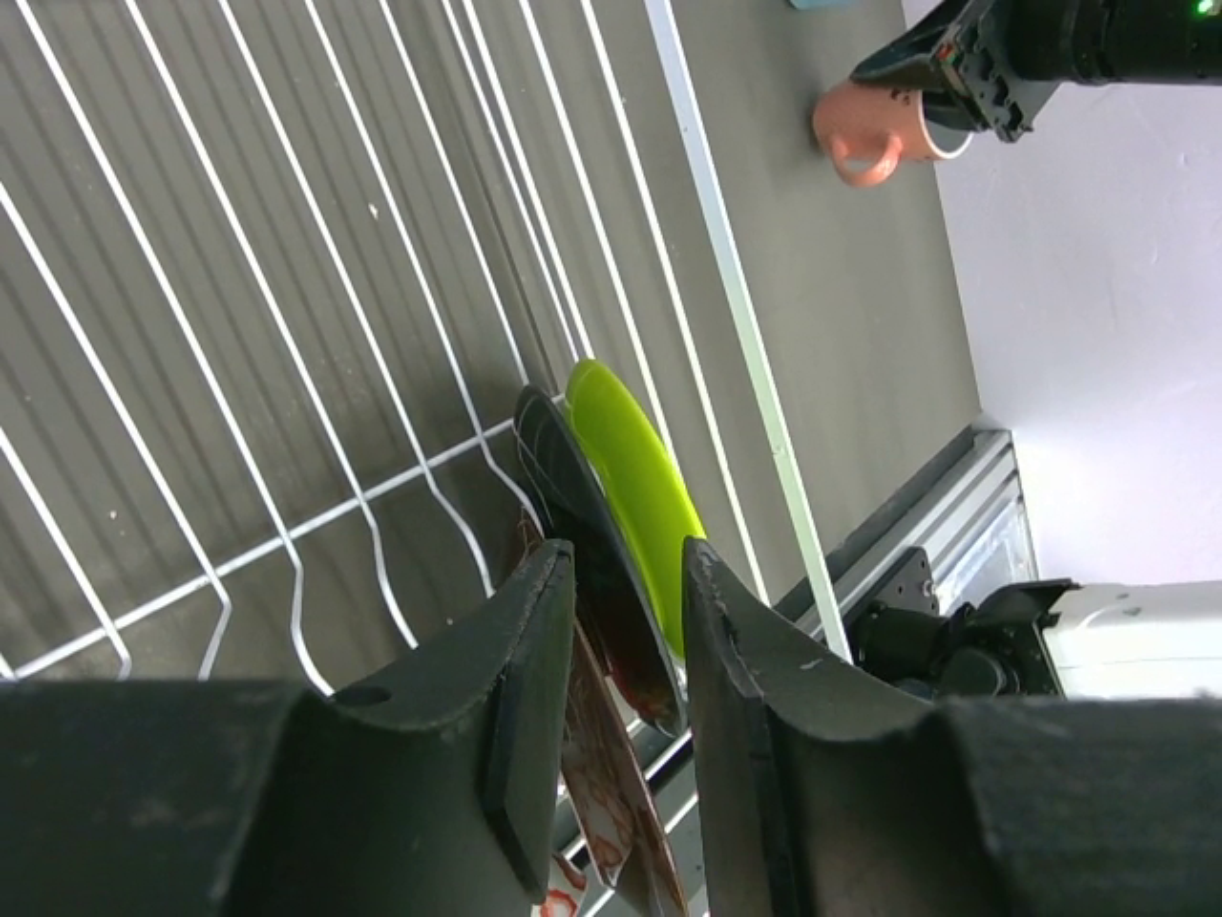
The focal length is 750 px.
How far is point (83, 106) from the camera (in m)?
0.25
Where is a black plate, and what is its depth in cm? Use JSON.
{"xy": [562, 486], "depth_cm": 25.1}
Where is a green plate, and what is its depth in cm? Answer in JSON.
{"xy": [655, 514], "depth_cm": 25.7}
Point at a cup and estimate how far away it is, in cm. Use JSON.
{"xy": [871, 128], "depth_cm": 47.3}
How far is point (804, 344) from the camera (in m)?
0.52
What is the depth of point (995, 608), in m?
0.47
